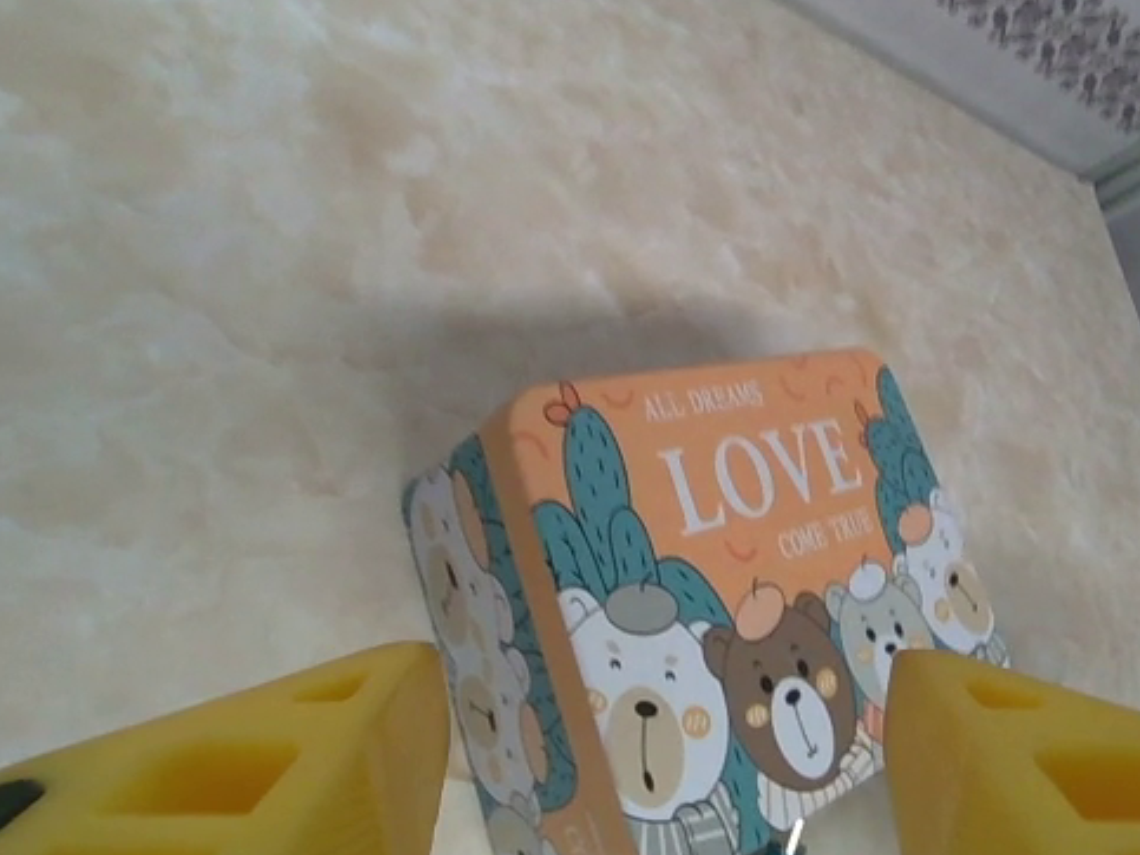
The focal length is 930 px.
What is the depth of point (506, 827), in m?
0.261
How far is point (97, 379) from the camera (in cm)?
25.1
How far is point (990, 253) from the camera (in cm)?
61.5
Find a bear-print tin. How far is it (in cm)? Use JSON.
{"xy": [683, 570], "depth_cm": 25.3}
